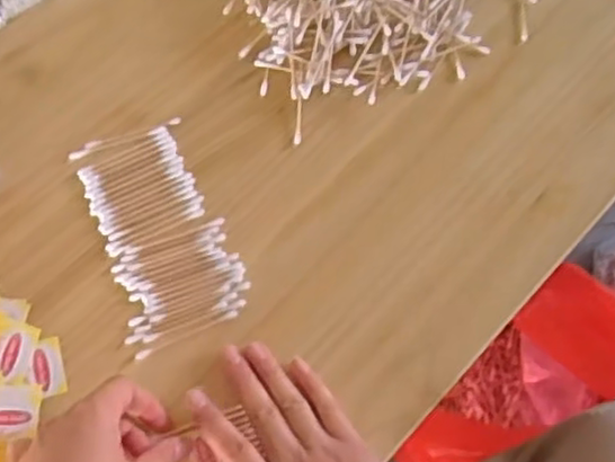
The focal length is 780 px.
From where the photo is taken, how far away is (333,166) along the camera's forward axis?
1.909ft

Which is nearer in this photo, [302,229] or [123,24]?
[302,229]

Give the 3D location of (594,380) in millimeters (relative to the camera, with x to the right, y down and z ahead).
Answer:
(281, 146, 752)

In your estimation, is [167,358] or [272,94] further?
[272,94]

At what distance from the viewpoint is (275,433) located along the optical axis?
496mm

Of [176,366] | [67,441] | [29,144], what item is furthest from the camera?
[29,144]

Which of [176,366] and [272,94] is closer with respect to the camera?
[176,366]

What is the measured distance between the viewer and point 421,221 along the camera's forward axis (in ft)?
1.859

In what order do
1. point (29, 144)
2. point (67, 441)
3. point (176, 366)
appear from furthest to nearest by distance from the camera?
1. point (29, 144)
2. point (176, 366)
3. point (67, 441)

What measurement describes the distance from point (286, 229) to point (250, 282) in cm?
4.7

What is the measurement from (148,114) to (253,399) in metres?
0.235

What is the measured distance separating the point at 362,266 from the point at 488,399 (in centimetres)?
45.4

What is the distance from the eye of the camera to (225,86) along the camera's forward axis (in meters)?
0.607

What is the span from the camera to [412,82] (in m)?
0.598

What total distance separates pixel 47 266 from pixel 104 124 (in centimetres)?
11.5

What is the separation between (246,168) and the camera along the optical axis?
0.584m

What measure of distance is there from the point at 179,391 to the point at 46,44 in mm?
293

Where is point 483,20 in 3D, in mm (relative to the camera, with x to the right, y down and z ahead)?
(143, -170, 618)

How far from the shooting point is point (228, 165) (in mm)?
585

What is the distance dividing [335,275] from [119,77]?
23.0 cm

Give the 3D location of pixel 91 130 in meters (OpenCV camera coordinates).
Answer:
(-0.161, -0.076, 0.599)

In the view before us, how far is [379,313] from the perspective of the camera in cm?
54.4

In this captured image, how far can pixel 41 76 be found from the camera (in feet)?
2.011
